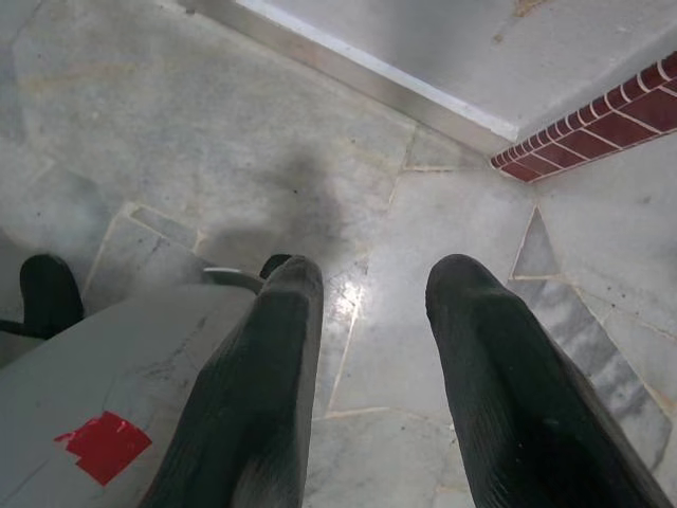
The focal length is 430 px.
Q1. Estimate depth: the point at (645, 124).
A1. 0.374 m

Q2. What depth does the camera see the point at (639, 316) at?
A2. 0.665 m

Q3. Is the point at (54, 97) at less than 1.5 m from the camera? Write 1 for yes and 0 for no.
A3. 1

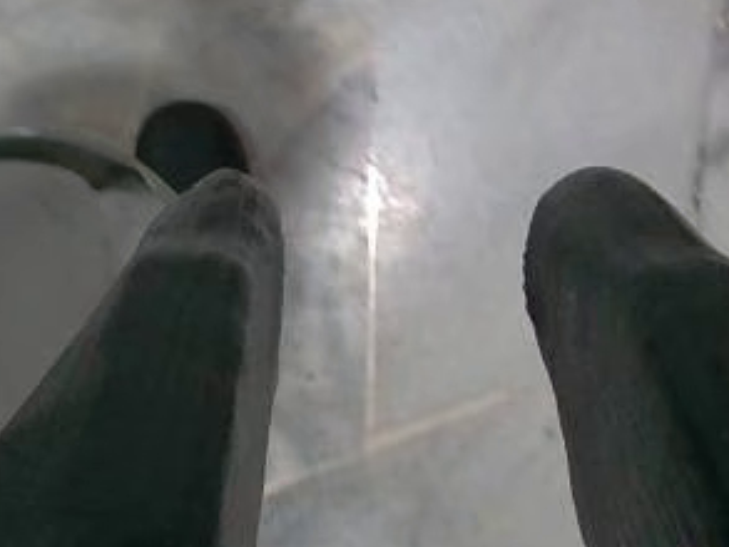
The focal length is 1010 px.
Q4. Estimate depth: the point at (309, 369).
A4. 0.651 m

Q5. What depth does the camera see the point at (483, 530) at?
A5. 0.675 m

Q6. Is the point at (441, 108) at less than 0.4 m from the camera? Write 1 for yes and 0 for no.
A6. 0

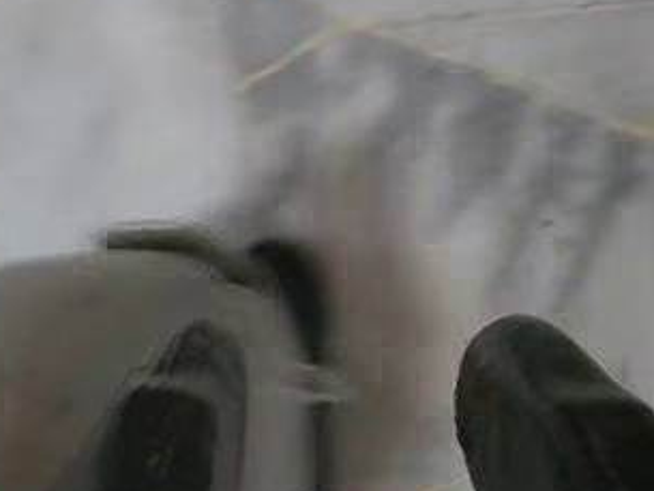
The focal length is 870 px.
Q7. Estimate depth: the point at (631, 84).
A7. 0.656 m

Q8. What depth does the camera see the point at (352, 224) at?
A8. 0.642 m

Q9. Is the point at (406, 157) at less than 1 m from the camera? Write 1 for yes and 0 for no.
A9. 1

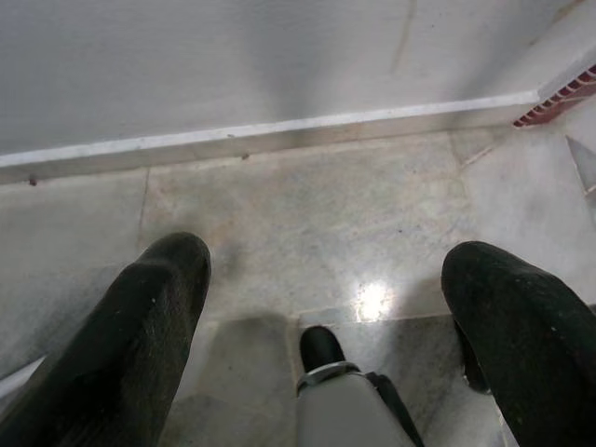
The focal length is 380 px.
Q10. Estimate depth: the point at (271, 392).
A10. 0.639 m

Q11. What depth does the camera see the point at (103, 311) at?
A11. 0.064 m

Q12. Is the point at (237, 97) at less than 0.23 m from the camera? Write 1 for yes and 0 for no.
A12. 0

